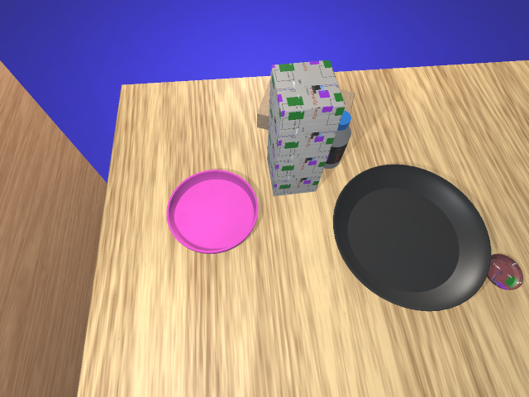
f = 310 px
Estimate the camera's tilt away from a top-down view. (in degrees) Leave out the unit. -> 27
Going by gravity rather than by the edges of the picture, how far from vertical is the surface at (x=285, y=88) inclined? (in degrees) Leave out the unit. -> 90
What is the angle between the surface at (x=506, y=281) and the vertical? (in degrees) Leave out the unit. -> 89
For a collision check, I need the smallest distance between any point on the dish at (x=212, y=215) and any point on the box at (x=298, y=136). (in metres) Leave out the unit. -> 0.03
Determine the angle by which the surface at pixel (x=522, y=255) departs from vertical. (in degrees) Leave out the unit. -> 90
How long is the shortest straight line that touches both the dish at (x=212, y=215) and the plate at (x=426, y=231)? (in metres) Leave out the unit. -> 0.12
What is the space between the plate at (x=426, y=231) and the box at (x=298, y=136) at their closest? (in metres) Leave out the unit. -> 0.04
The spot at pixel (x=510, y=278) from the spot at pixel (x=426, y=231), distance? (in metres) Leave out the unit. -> 0.13
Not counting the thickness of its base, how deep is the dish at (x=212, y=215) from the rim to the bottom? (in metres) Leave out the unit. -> 0.02
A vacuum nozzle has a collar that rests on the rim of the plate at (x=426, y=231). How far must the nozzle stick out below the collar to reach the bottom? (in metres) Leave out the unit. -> 0.03
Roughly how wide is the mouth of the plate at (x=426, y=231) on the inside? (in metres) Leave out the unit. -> 0.23
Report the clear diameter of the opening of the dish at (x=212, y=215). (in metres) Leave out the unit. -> 0.14
